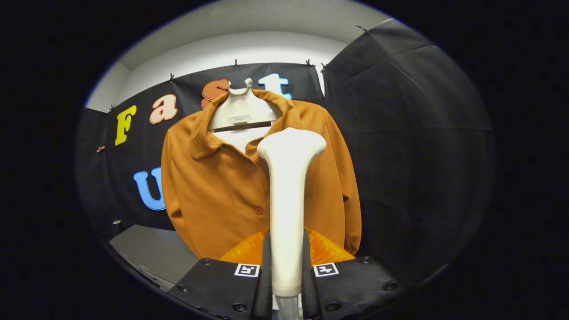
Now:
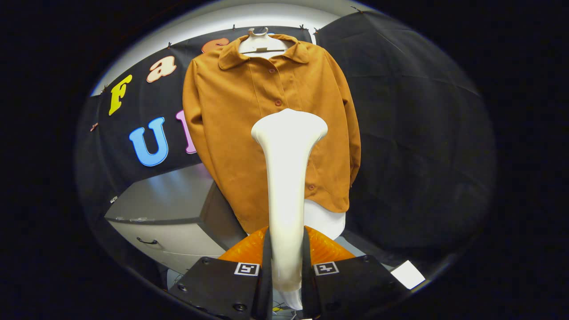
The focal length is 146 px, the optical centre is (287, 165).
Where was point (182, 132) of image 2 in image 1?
hidden
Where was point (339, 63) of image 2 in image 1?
[347, 117]
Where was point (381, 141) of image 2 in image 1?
[392, 210]
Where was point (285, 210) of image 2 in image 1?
moved
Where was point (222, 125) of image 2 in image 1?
[199, 226]
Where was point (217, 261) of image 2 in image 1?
on the gripper
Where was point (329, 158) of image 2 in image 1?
hidden
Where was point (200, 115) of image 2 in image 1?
[178, 210]
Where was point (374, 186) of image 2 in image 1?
[381, 254]
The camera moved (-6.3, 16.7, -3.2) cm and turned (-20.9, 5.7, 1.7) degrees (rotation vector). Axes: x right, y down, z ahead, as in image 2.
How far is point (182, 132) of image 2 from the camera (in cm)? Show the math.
Match in image 1: hidden, so can't triangulate
Estimated depth ≈ 68.7 cm
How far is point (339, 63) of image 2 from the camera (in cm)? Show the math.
Match in image 1: (347, 117)
Lens distortion: too large to triangulate
Estimated depth ≈ 70.4 cm
